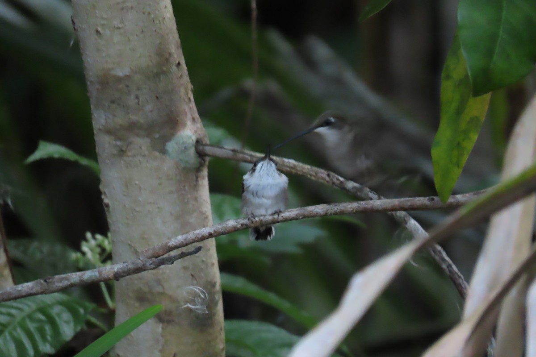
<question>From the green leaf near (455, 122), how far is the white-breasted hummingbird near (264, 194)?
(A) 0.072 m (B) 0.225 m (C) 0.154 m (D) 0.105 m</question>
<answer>(B)</answer>
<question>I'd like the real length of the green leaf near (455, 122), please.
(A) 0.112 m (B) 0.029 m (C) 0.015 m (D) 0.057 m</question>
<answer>(A)</answer>
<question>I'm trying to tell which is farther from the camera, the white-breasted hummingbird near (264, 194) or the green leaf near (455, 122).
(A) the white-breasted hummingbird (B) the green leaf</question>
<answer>(A)</answer>
